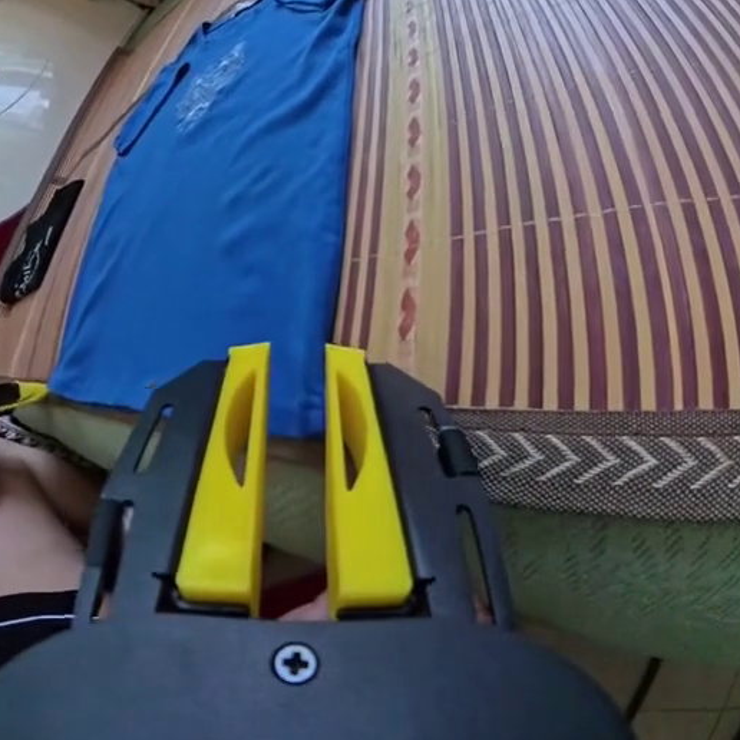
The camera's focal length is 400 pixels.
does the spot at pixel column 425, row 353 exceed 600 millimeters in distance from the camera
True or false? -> false
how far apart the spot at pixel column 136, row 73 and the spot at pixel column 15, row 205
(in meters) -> 0.715
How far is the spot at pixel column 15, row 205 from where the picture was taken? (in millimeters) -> 1084
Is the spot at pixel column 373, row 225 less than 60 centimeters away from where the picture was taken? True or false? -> true
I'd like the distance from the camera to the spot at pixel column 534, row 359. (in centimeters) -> 18.9
